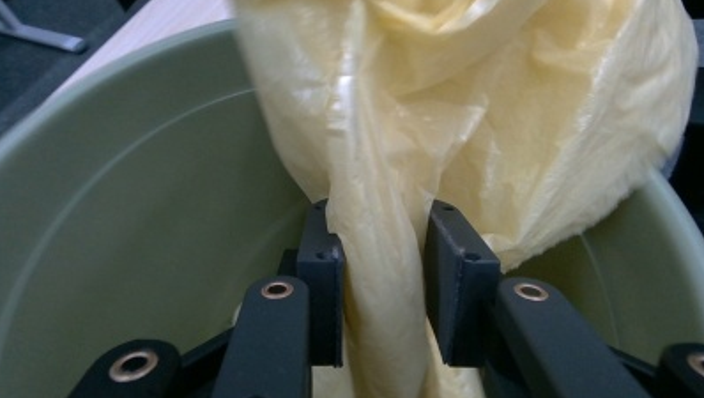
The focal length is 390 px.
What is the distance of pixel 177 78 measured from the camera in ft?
0.541

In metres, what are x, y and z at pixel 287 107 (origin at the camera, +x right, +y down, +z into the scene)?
(-0.016, -0.023, 0.097)

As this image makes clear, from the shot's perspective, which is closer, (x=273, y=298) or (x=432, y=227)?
(x=273, y=298)

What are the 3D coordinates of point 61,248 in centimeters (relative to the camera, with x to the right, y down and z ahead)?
(-10.8, 1.8, 13.9)

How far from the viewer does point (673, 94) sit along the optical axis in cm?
10.0

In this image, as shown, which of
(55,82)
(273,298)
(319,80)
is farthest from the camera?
(55,82)

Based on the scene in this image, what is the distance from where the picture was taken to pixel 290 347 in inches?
2.21

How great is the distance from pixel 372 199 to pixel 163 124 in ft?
0.419

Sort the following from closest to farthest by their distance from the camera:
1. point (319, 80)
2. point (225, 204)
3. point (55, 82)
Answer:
point (319, 80), point (225, 204), point (55, 82)

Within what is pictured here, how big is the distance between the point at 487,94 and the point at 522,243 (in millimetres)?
57

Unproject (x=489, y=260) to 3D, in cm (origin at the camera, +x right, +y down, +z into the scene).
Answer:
(2.6, 1.2, 7.4)

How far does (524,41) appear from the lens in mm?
129

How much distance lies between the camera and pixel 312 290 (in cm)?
7.7

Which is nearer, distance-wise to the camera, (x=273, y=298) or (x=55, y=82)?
(x=273, y=298)

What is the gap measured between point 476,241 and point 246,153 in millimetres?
144

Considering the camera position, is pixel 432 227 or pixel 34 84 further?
pixel 34 84

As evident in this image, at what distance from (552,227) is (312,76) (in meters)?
0.072

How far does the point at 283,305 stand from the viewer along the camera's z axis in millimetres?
66

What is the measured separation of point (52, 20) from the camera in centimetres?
173.8

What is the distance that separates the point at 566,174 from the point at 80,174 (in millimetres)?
166

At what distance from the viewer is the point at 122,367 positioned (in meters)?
0.057

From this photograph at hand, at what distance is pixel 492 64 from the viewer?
13.0 centimetres

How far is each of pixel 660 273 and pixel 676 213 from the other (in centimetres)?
2.1
